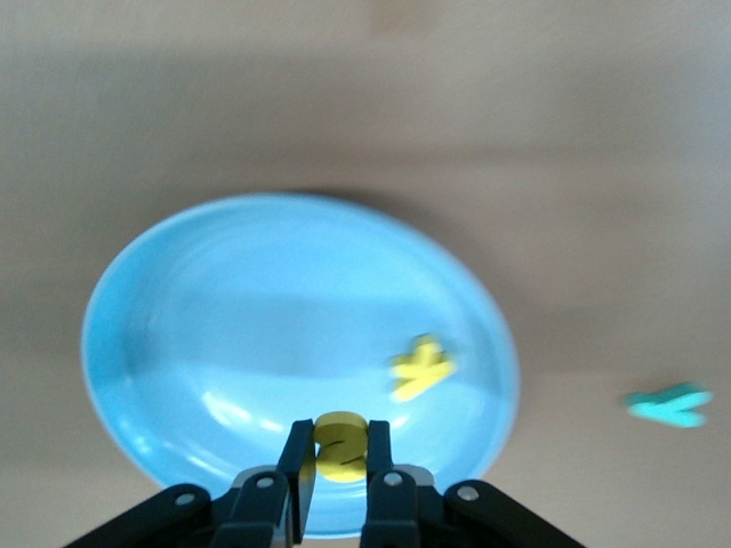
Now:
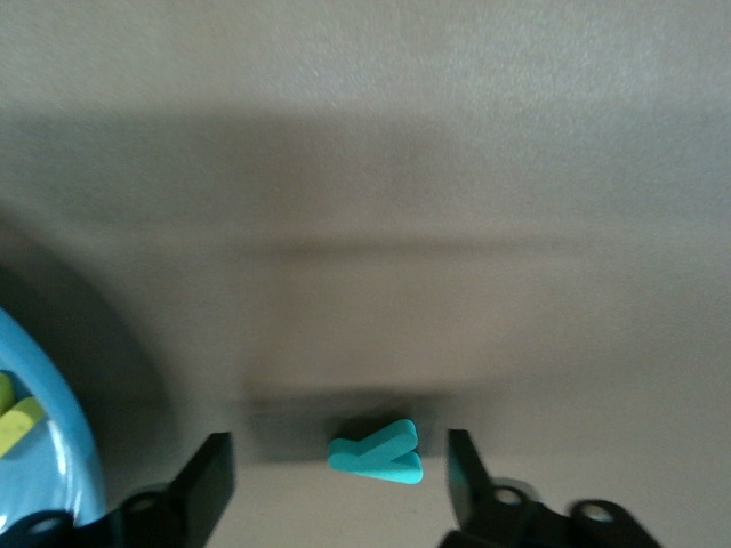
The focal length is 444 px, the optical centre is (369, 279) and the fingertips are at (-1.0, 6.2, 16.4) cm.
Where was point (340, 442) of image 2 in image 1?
[640, 395]
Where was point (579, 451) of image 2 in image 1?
out of view
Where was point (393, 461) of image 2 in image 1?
[681, 411]
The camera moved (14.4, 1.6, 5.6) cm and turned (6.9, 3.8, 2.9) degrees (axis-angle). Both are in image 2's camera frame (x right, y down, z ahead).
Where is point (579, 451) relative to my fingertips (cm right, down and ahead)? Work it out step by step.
Match in image 1: out of view, so can't triangulate
Depth by eye ≈ 16.8 cm
Right of the camera = (x - centre x) * depth / focal length = (579 - 369) * 16.8 / 444 = 7.9 cm
Down from the camera = (y - centre y) * depth / focal length = (451 - 279) * 16.8 / 444 = 6.5 cm
From the fingertips = (right, down, depth) - fingertips = (7.9, 6.5, 16.8) - (-1.0, 6.2, 16.4) = (8.9, 0.3, 0.4) cm
Is that point where the fingertips would close? no
